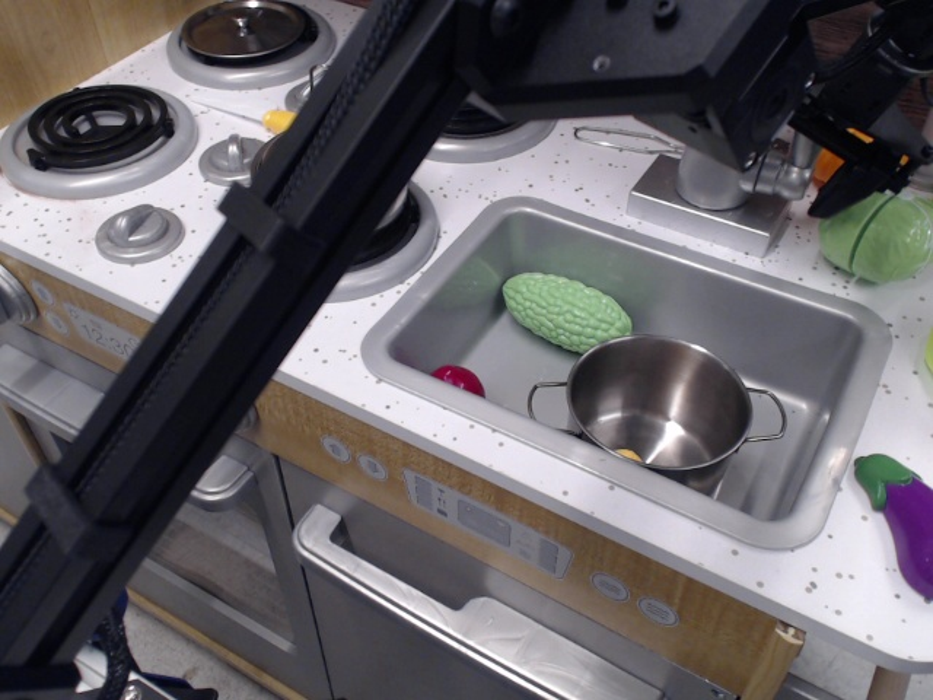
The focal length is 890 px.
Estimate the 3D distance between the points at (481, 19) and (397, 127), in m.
0.027
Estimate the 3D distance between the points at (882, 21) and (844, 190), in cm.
9.5
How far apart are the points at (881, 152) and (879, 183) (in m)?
0.017
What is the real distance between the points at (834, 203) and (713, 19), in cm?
36.0
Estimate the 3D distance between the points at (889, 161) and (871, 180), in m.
0.013
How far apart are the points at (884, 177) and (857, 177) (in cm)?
1.3
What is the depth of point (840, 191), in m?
0.483
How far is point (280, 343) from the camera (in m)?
0.193
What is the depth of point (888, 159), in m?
0.464
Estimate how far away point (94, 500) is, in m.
0.184
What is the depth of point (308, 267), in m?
0.186
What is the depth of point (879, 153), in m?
0.470
